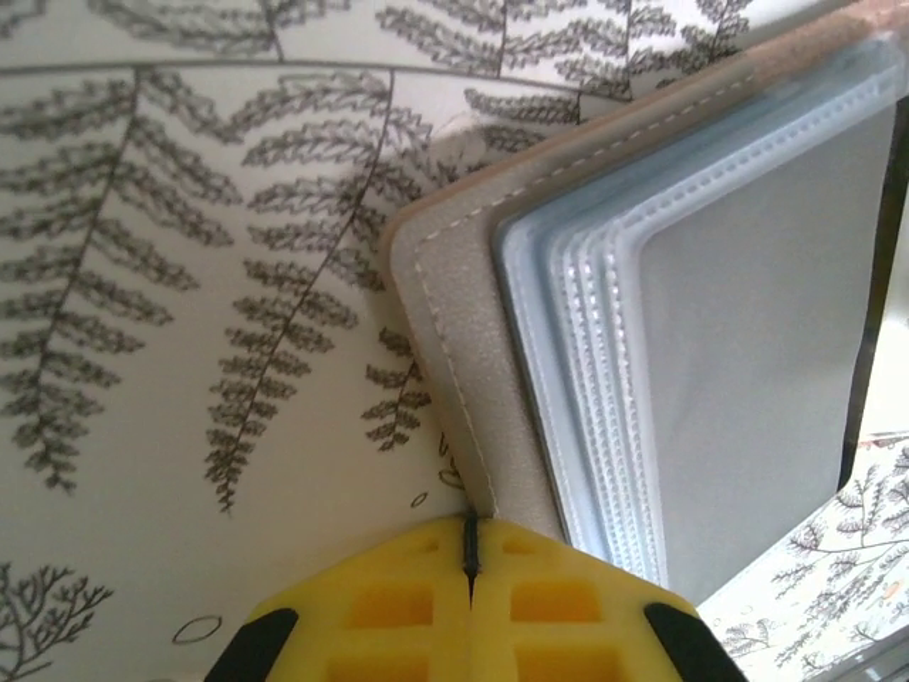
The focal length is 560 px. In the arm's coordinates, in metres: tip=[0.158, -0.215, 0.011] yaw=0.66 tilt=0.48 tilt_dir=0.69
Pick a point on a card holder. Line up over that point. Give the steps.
Card holder: pixel (627, 412)
Spot straight below the gripper: (466, 539)
Offset right in the picture: about 0.022 m
Offset up in the picture: about 0.025 m
Picture right, in the arm's axes = (cos(yaw), sin(yaw)) = (cos(0.66), sin(0.66)) = (0.790, 0.613)
Picture up, in the arm's axes = (-sin(yaw), cos(yaw)) = (-0.613, 0.790)
Move = offset right * picture right + offset up * picture up = 0.022 * (0.790, 0.613) + 0.025 * (-0.613, 0.790) = (0.002, 0.033) m
Goal = tip + move = (0.158, -0.215) + (0.002, 0.033) = (0.160, -0.182) m
Length of the move = sqrt(0.002^2 + 0.033^2) = 0.033 m
Lined up before the move (within 0.02 m)? 0.033 >= 0.02, so no
